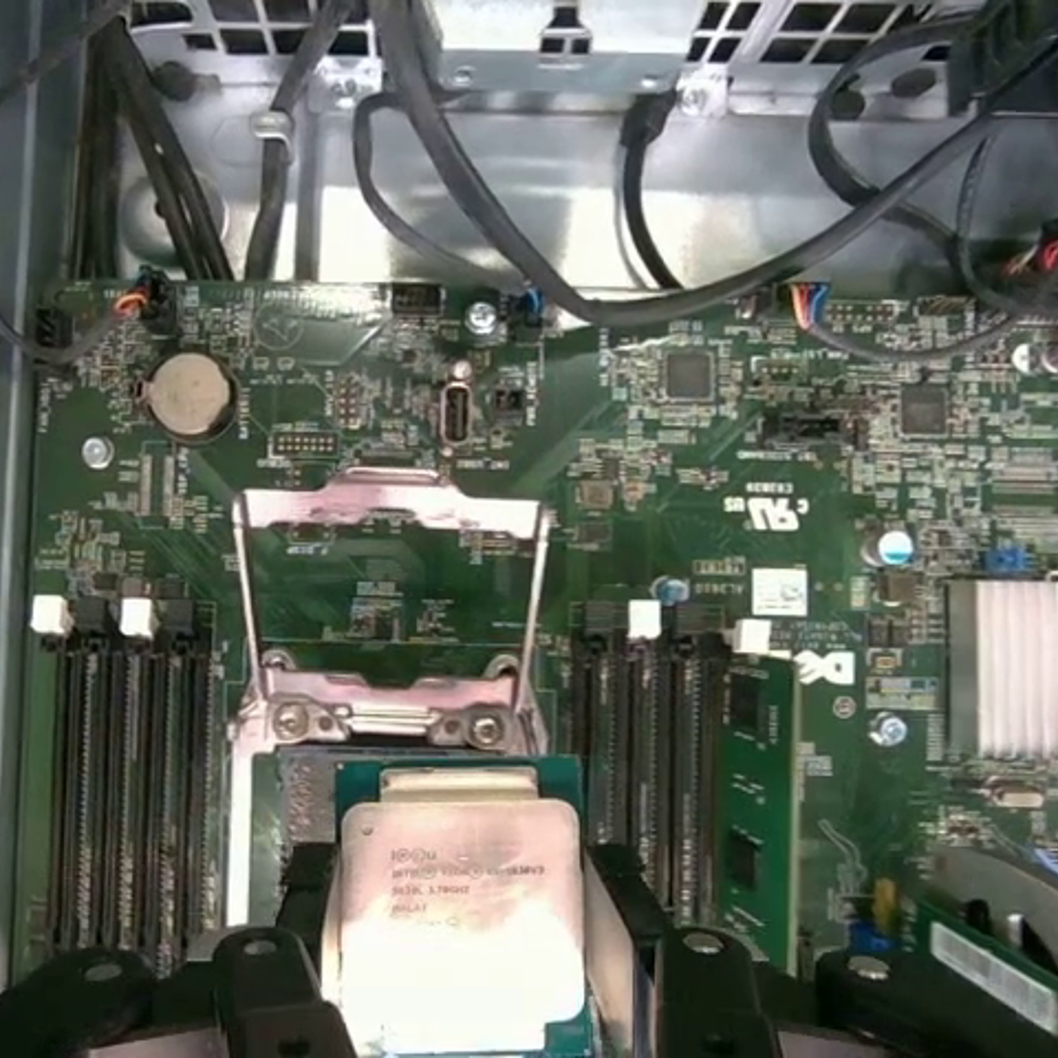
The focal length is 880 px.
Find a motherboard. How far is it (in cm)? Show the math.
Pixel: (781, 519)
Endpoints: (36, 629), (1052, 629)
Size in the image = 1052 - 36 = 1016 px
Physical size: about 23.4 cm
Depth = focal length * physical size / size in the image = 880 * 23.4 / 1016 = 20.3 cm
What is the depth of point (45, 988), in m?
0.100
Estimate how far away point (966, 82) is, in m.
0.169
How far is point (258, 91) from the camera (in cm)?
23.8
